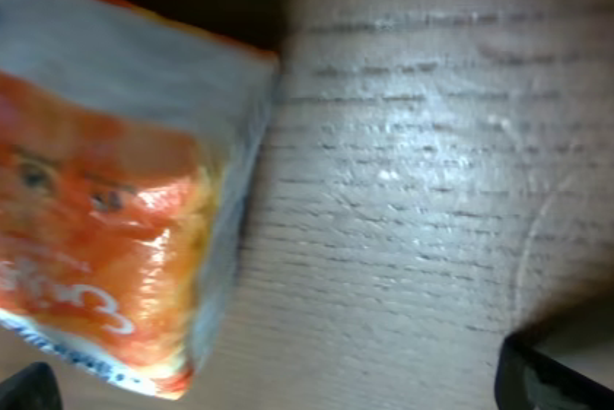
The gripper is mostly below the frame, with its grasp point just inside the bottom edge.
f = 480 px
Question: Do you know how far the fingertips are from the orange snack packet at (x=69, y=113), in metres?
Answer: 0.066 metres.

